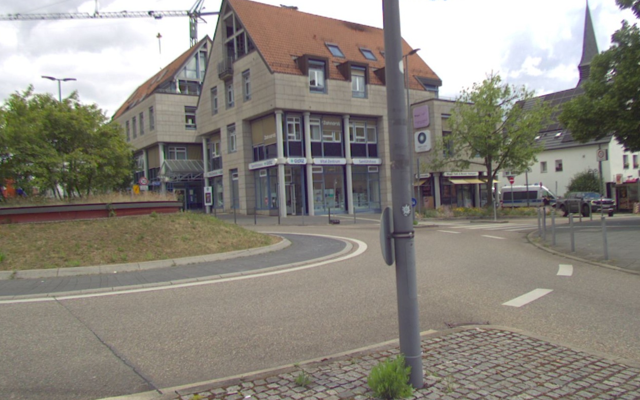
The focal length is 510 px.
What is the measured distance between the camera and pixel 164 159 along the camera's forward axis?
155 feet

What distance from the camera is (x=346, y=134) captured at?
37.0 metres

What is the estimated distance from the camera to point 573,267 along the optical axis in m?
10.1

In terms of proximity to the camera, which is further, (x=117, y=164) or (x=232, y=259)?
(x=117, y=164)

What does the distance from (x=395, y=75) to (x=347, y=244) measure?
40.7 feet

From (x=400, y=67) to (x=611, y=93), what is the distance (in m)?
22.5

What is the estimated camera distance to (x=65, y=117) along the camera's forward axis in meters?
15.4

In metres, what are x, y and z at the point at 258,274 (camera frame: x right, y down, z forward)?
(-1.19, 1.39, 9.82)

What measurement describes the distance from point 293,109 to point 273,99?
4.98 feet

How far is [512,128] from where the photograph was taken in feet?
112

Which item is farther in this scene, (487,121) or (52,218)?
(487,121)

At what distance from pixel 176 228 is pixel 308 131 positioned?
2218 centimetres

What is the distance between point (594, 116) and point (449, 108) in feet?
59.3

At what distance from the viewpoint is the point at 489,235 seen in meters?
18.4

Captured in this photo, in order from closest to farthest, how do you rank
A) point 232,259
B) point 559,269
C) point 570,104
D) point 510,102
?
point 559,269, point 232,259, point 570,104, point 510,102

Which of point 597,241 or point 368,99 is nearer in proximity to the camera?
point 597,241

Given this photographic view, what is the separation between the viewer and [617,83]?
20.7 meters

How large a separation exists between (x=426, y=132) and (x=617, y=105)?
18.8 metres

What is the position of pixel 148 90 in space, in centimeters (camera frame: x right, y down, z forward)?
(-1925, -1193, 5667)

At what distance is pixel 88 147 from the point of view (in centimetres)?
1573

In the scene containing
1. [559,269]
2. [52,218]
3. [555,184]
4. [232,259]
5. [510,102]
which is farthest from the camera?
[555,184]

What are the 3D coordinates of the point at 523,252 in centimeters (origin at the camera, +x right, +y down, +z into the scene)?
(508, 128, 1264)

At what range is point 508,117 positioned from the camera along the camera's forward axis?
108ft
